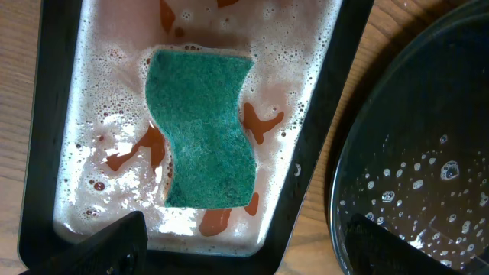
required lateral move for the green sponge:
left
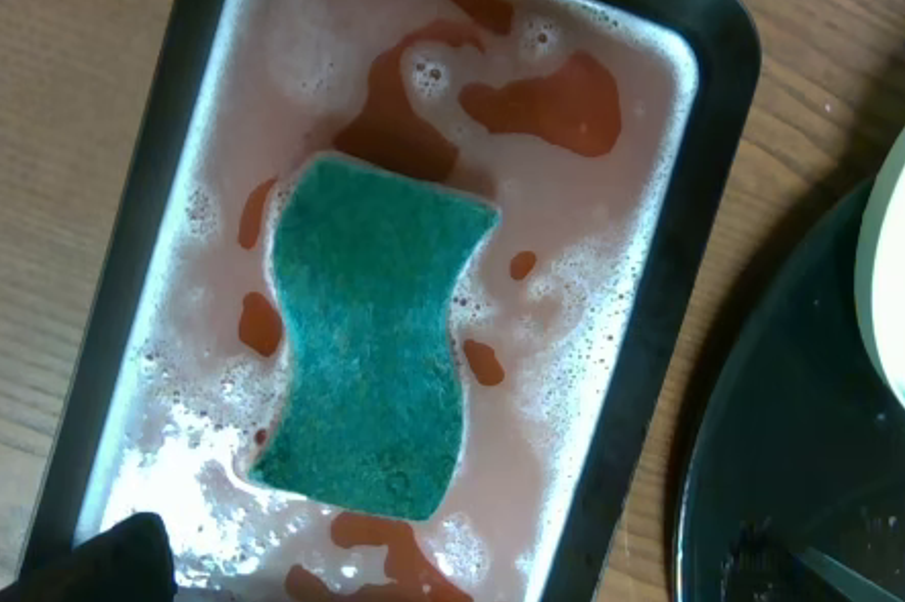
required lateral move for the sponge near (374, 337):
left
